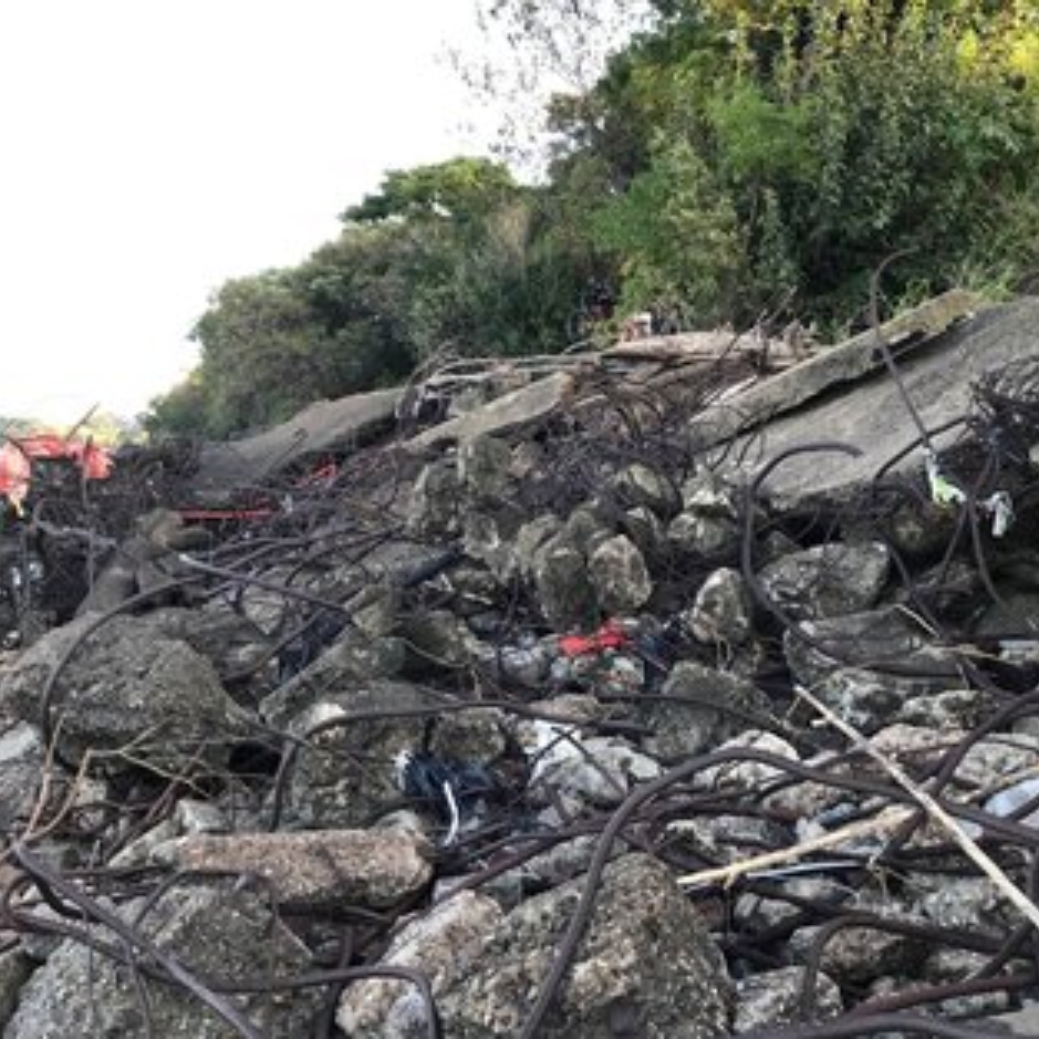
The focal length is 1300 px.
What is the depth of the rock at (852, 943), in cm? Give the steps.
Opposite edges: (787, 956), (926, 922)
Actual size ≈ 18.6 cm
Apparent size = √((926 - 787)² + (956 - 922)²) = 143 px
Distance = focal length × actual size / apparent size = 1300 × 18.6 / 143 = 169.1 cm
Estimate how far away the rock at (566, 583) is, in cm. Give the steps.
Opposite edges: (559, 534), (576, 631)
Actual size ≈ 26.5 cm
Apparent size = √((576 - 559)² + (631 - 534)²) = 98 px
Distance = focal length × actual size / apparent size = 1300 × 26.5 / 98 = 351.5 cm
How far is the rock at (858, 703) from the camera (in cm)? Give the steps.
Opposite edges: (833, 670), (889, 719)
Actual size ≈ 15.9 cm
Apparent size = √((889 - 833)² + (719 - 670)²) = 74 px
Distance = focal length × actual size / apparent size = 1300 × 15.9 / 74 = 279.3 cm
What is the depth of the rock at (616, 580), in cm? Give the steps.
Opposite edges: (620, 534), (620, 616)
Actual size ≈ 21.5 cm
Apparent size = 616 - 534 = 82 px
Distance = focal length × actual size / apparent size = 1300 × 21.5 / 82 = 340.9 cm
